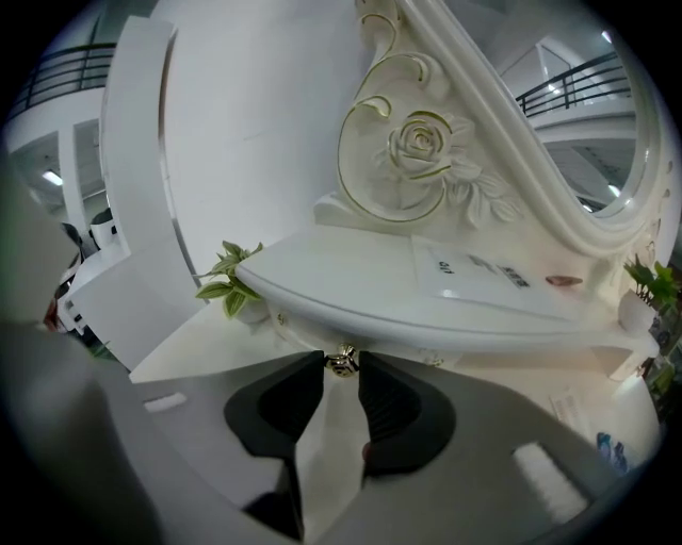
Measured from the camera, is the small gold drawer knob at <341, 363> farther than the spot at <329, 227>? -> no
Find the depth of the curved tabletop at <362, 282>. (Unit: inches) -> approximately 3.8in
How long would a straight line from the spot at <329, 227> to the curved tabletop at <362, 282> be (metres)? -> approximately 0.121m
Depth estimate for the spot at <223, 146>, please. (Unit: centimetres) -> approximately 29.0cm
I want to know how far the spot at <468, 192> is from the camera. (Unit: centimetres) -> approximately 12.7cm
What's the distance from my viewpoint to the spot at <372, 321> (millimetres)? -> approximately 72mm
